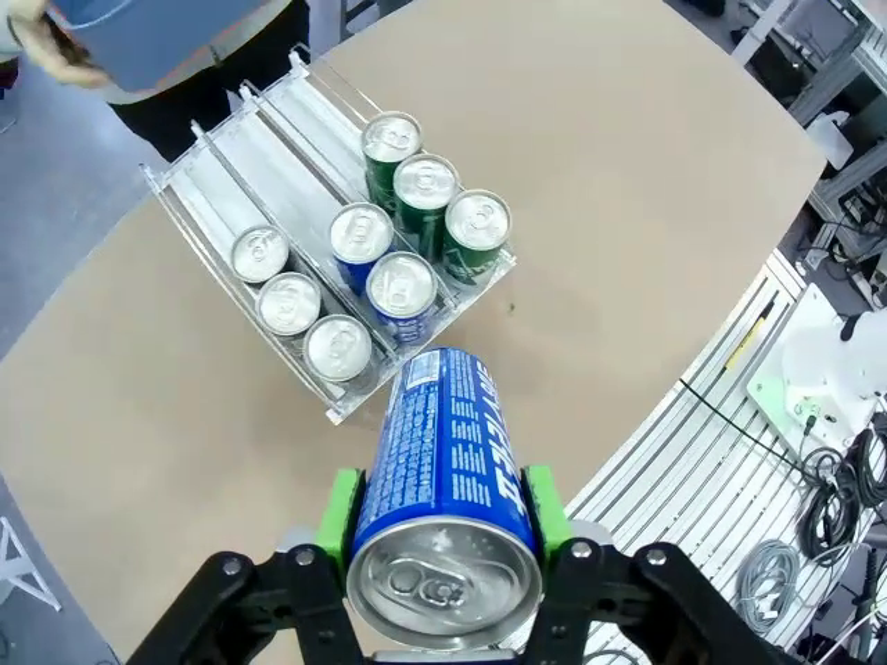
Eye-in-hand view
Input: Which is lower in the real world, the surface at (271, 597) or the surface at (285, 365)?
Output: the surface at (285, 365)
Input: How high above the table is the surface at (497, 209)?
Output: 14.2 cm
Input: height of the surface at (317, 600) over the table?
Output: 40.1 cm
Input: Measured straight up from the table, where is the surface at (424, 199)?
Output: 14.2 cm
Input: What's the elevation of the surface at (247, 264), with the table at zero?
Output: 12.3 cm
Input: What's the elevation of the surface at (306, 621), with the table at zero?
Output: 40.6 cm
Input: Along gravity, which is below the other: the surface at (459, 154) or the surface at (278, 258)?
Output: the surface at (459, 154)
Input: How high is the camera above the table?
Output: 50.0 cm
